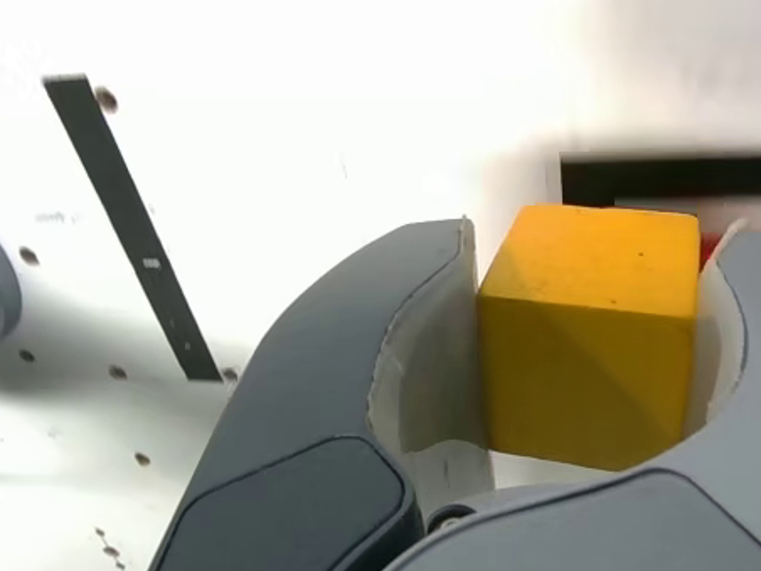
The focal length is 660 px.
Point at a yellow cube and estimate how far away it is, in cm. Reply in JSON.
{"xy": [591, 320], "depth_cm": 11.6}
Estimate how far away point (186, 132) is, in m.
0.246
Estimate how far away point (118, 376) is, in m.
0.333
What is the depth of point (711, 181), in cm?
22.1
